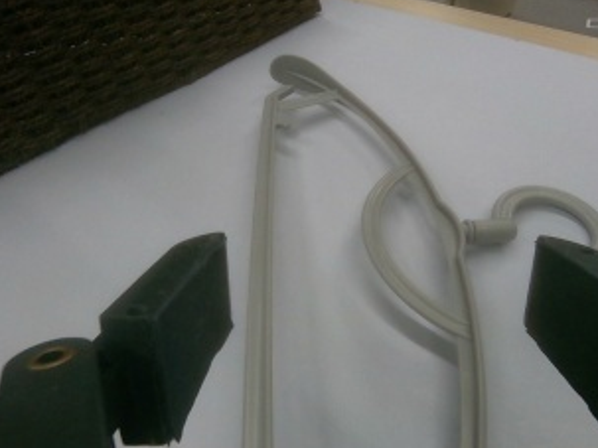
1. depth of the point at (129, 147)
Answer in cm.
33.4cm or so.
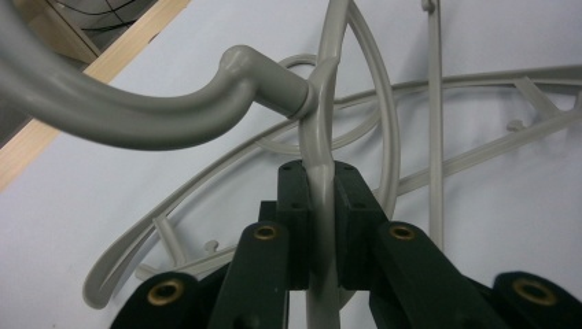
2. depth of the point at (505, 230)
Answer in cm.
19.7cm or so.
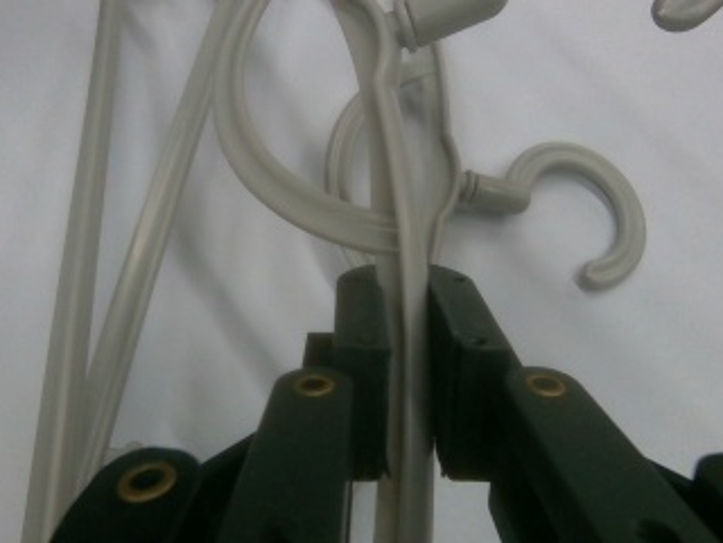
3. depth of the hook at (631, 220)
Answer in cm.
20.6cm or so.
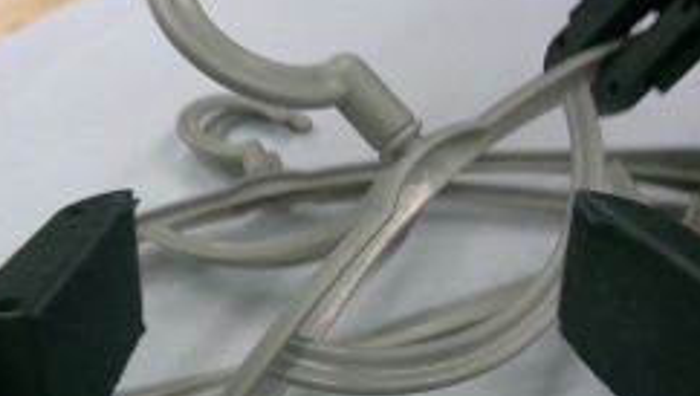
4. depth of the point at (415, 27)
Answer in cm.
45.1cm or so.
